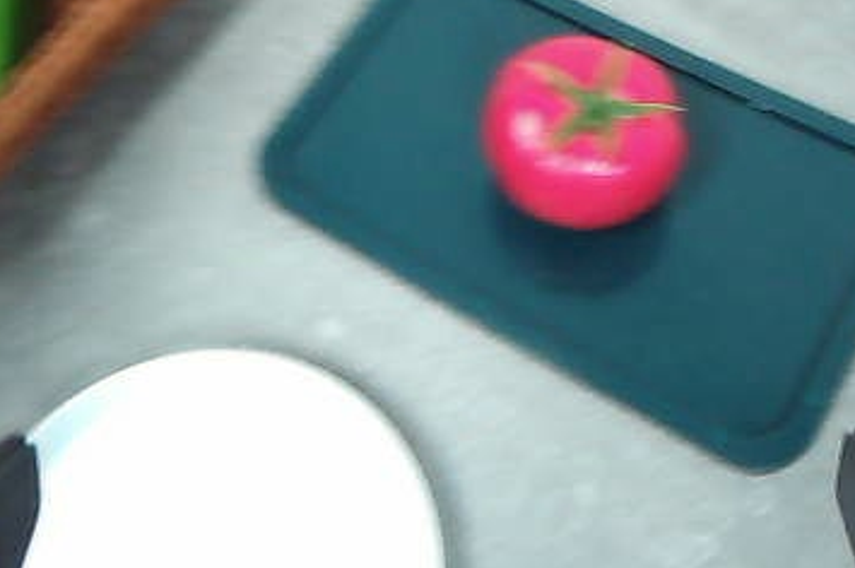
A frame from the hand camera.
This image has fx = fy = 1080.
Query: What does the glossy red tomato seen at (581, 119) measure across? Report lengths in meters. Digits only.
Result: 0.080
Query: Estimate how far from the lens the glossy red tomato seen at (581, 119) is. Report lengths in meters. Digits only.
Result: 0.422
